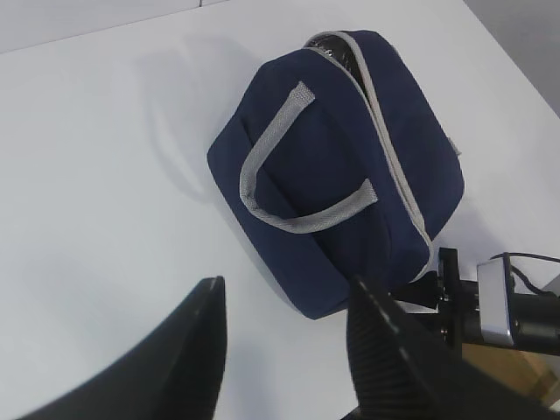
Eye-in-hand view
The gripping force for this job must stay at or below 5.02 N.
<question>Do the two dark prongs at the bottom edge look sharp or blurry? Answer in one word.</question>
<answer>Blurry</answer>
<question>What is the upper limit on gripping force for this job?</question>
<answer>The gripping force limit is 5.02 N.</answer>
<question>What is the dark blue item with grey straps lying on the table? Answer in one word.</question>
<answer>Bag</answer>
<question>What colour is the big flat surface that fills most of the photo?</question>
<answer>The surface is white.</answer>
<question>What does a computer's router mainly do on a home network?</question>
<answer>Passes data between devices and the internet</answer>
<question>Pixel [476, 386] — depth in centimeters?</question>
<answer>6.9 centimeters</answer>
